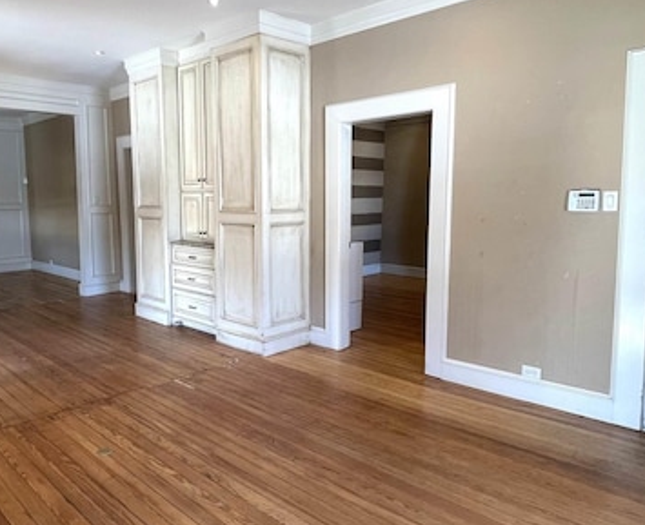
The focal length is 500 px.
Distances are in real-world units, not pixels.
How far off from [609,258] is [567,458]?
1194 mm

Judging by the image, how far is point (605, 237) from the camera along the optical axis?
300 centimetres

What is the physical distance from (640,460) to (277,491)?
75.5 inches

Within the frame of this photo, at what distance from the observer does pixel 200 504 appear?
2.31 meters

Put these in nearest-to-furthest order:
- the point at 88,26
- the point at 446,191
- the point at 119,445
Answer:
the point at 119,445 < the point at 446,191 < the point at 88,26

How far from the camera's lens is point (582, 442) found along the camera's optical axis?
2844mm

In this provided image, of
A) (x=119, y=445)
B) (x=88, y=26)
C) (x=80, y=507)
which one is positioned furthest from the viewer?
(x=88, y=26)

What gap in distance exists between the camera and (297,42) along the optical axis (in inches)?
172

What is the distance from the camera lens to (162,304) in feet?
18.5

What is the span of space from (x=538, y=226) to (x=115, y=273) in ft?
20.4

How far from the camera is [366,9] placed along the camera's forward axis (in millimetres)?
3950

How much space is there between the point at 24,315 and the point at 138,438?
393 cm

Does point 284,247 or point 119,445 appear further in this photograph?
point 284,247

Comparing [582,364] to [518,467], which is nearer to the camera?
[518,467]

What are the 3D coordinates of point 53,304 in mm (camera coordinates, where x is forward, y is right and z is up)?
(6501, -3506, -535)

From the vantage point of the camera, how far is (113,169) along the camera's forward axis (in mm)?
7203

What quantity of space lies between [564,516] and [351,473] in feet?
3.20

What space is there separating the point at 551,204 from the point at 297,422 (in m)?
2.13

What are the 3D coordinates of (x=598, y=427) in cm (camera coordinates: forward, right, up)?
(302, 167, -99)

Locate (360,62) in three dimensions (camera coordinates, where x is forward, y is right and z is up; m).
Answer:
(4.09, 0.32, 1.67)

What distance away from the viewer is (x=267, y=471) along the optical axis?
258cm

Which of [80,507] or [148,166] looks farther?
[148,166]

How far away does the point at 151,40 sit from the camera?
492 cm
